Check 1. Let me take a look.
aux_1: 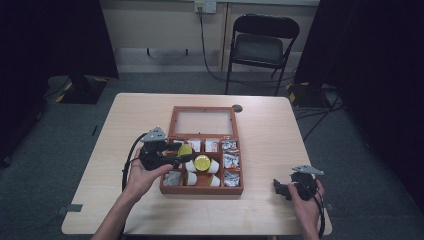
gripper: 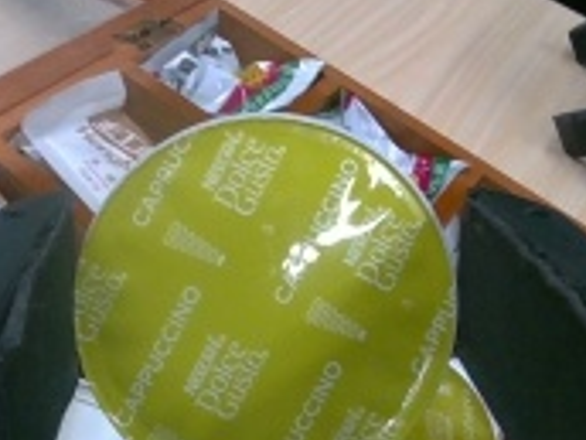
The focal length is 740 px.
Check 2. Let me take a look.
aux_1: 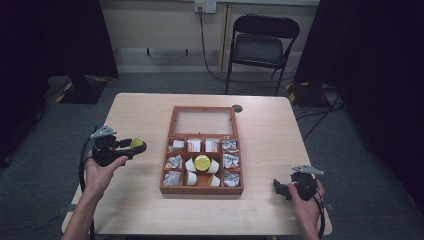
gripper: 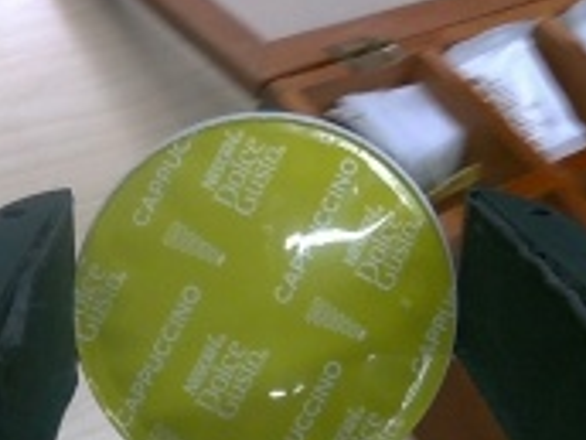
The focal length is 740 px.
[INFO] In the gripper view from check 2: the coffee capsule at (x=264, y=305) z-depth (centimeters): 10
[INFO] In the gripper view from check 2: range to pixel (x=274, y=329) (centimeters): 10
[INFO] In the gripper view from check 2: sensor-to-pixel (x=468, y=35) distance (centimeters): 27
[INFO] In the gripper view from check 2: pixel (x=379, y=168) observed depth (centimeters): 10
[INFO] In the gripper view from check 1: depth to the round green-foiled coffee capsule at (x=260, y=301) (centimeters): 10
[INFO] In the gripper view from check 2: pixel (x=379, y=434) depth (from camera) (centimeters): 10
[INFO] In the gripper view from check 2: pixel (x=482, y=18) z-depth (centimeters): 28
